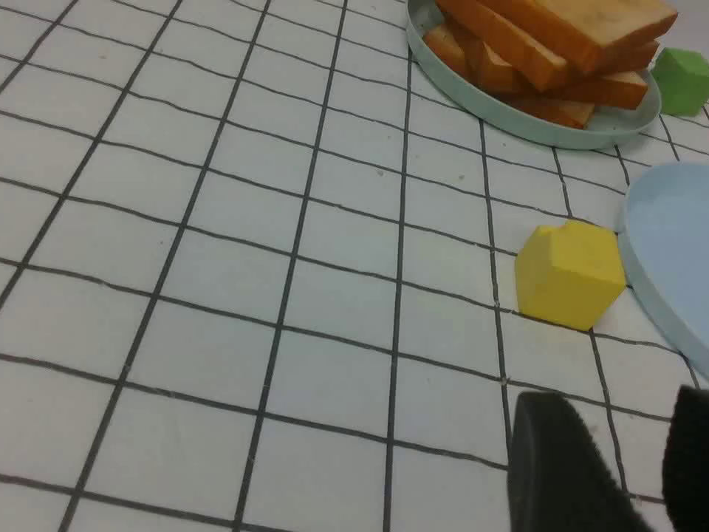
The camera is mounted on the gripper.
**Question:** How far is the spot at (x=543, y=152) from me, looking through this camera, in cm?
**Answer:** 42.9

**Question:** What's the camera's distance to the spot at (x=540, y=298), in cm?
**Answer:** 30.5

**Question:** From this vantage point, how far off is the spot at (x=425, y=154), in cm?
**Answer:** 38.9

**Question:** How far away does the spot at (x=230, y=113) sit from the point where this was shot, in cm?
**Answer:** 35.9

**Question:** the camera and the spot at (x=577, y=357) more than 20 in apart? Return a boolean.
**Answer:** false

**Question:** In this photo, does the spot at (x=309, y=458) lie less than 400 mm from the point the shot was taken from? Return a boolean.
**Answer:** true

